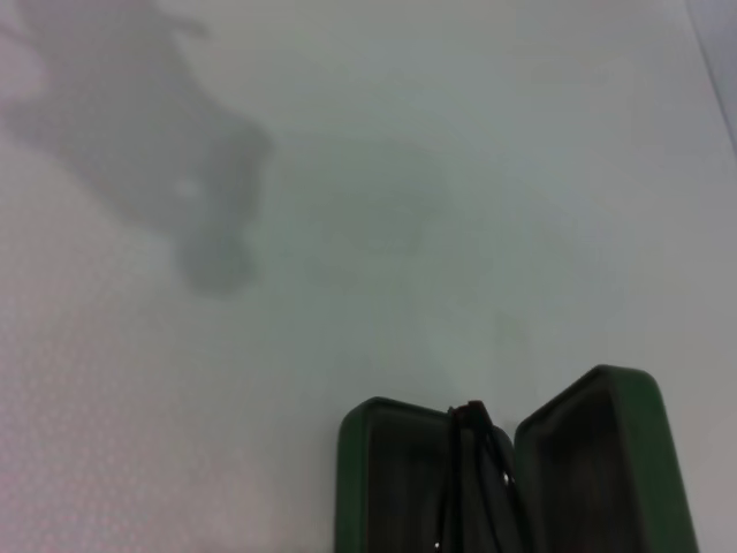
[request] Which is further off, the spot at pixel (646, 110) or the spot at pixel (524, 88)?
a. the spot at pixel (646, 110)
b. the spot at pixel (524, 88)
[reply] a
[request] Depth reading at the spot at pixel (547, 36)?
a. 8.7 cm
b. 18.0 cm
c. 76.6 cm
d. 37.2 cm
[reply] d
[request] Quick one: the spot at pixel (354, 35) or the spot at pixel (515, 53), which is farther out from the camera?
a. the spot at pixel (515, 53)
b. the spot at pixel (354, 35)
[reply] a
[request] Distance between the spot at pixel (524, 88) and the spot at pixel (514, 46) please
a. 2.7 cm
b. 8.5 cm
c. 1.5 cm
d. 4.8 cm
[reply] a
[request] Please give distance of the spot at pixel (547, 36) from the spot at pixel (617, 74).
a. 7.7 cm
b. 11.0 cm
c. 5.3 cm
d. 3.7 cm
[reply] c
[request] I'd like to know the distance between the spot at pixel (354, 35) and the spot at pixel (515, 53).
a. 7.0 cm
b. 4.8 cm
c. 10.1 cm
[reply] c
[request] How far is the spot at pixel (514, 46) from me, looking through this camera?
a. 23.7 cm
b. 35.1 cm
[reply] b
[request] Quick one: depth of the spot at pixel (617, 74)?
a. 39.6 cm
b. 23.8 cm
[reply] a
